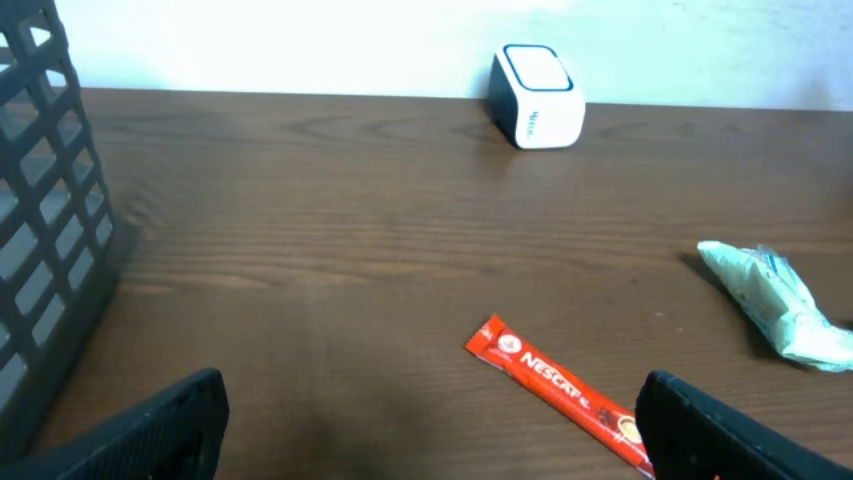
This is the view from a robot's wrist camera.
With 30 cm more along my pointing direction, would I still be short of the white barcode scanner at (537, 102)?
yes

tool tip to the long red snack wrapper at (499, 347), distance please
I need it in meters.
Around 0.195 m to the long red snack wrapper at (499, 347).

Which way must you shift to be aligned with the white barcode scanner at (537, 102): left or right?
Right, that's it.

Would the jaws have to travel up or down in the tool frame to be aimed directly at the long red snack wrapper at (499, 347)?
To aim directly at the long red snack wrapper at (499, 347), the end effector must shift, in its own frame, down.

